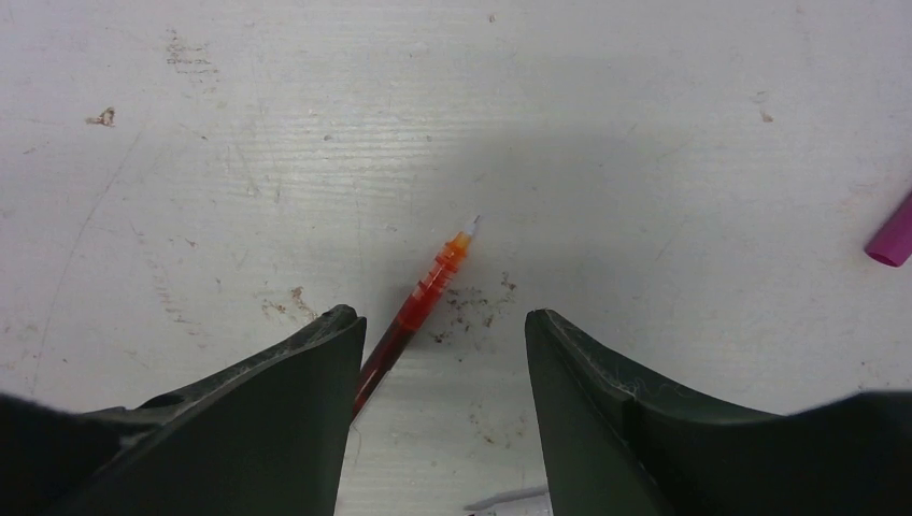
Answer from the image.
Measured from the fingertips, the magenta cap is sixteen centimetres away.
Compared with the jaws, the red pen is off to the left.
